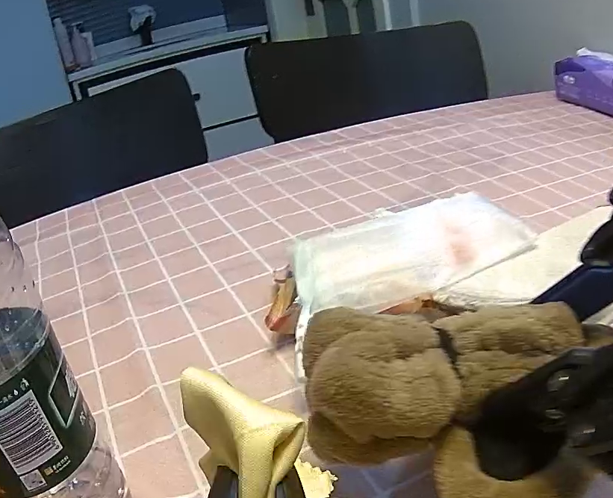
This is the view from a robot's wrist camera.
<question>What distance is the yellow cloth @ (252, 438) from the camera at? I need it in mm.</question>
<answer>126mm</answer>
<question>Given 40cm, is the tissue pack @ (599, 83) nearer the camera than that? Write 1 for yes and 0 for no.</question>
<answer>0</answer>
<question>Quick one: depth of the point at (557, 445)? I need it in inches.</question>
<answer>6.1in</answer>
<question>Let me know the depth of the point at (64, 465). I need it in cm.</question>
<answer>19.2cm</answer>
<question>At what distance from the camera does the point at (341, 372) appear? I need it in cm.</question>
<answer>17.9cm</answer>
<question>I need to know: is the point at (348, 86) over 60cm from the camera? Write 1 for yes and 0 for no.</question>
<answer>1</answer>
